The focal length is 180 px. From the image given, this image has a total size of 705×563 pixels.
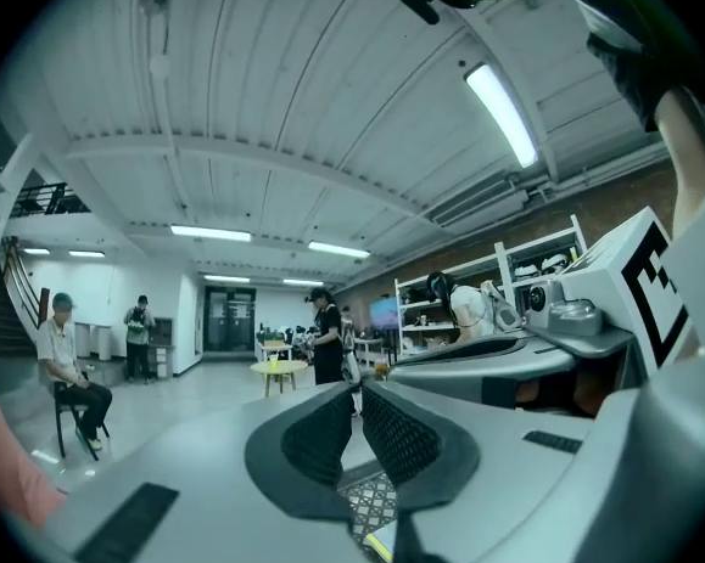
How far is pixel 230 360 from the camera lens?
4909 millimetres

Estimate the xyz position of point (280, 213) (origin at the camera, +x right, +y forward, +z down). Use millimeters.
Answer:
(-1159, 2792, -1110)

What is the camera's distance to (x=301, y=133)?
5.018 ft

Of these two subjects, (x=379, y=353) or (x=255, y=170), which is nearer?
(x=255, y=170)

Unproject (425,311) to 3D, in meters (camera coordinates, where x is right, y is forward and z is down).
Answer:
(1.452, 3.474, 0.601)

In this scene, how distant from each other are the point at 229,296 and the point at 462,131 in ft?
21.542

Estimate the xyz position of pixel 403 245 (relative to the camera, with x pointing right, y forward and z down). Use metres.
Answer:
(1.156, 4.057, -0.836)

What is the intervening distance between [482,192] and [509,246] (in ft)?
3.328

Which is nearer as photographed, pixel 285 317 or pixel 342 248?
pixel 342 248

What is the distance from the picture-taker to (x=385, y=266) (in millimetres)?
4798

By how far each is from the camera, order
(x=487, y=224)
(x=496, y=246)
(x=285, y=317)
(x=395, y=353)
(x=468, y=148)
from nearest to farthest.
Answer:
(x=468, y=148) < (x=496, y=246) < (x=487, y=224) < (x=395, y=353) < (x=285, y=317)

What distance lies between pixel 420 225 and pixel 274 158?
2659mm

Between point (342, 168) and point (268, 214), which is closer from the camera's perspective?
point (342, 168)

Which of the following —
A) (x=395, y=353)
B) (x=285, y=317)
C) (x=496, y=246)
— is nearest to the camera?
(x=496, y=246)

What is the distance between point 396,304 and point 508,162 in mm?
3095

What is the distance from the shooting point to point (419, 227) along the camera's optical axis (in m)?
3.369

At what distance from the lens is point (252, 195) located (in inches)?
90.09

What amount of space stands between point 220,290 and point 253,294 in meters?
1.132

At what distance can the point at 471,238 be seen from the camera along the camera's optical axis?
115.66 inches

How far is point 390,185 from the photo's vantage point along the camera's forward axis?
7.663 ft

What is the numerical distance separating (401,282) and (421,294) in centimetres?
100.7

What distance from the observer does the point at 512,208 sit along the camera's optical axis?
2225 mm

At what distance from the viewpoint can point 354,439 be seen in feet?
4.747
